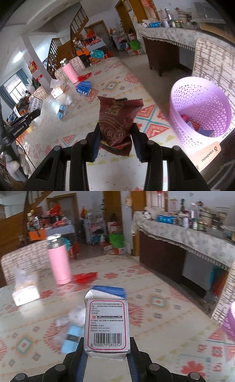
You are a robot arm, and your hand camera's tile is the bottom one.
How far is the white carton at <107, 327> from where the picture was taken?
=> 10.0 centimetres
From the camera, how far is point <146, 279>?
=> 48.7 centimetres
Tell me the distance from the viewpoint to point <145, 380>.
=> 6.1 centimetres
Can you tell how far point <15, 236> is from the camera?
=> 267.7 centimetres
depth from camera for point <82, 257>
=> 303.8 centimetres
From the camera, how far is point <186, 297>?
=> 39.0 centimetres
